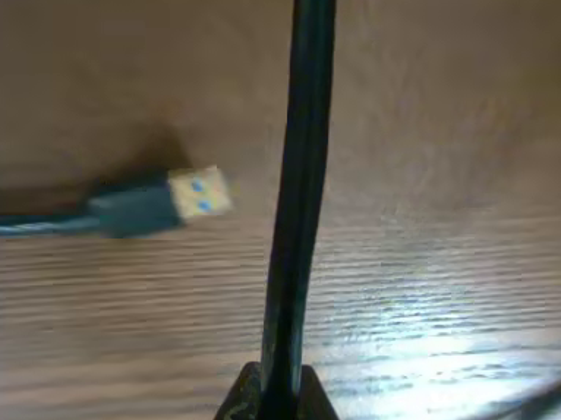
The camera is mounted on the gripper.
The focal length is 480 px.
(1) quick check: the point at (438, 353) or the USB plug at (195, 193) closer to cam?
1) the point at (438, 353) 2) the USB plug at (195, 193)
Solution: 2)
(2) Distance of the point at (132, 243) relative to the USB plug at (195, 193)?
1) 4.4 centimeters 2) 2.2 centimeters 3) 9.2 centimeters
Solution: 2)
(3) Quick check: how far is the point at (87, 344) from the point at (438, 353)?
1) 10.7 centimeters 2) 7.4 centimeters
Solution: 1)
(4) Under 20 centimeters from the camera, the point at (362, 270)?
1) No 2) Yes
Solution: 2)
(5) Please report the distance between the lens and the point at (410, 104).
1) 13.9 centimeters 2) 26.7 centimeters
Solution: 1)
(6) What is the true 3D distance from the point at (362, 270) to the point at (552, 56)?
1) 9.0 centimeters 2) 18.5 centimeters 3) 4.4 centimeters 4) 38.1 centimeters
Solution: 1)
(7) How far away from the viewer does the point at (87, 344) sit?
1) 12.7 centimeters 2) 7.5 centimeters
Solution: 1)
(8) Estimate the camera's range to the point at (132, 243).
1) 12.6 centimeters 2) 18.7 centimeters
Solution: 1)
